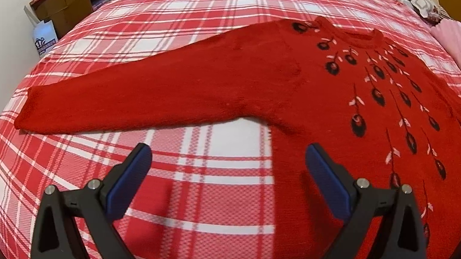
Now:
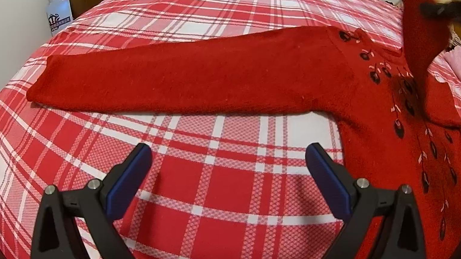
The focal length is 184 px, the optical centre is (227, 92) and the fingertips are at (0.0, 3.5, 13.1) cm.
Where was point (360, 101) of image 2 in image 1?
[302, 99]
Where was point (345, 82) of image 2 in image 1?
[285, 80]
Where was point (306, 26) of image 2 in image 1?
[255, 23]
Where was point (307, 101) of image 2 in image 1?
[232, 107]
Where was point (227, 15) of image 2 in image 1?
[178, 25]
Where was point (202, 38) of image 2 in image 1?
[150, 55]
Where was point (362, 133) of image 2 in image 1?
[298, 136]
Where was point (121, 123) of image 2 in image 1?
[80, 141]
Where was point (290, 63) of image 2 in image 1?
[225, 67]
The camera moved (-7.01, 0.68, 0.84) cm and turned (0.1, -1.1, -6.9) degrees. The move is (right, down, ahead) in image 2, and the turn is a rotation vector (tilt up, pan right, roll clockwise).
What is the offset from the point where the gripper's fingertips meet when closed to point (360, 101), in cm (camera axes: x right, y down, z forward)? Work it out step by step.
Match in image 1: (302, 99)
Lens distortion: too large to triangulate
Depth: about 16.8 cm
Right of the camera: about 15.1 cm
Down from the camera: about 1.0 cm
Offset = (right, down, depth) - fingertips = (15.1, 1.0, 16.8) - (0.0, 3.5, 13.1) = (15.1, -2.5, 3.7) cm
Would the fingertips close on that exact spot? no
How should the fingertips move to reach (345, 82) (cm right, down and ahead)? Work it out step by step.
Match in image 1: (285, 80)
Lens distortion: too large to triangulate
Depth: about 18.8 cm
Right of the camera: about 14.1 cm
Down from the camera: about -1.1 cm
Offset = (right, down, depth) - fingertips = (14.1, -1.1, 18.8) - (0.0, 3.5, 13.1) = (14.1, -4.6, 5.7) cm
Would the fingertips close on that exact spot? no
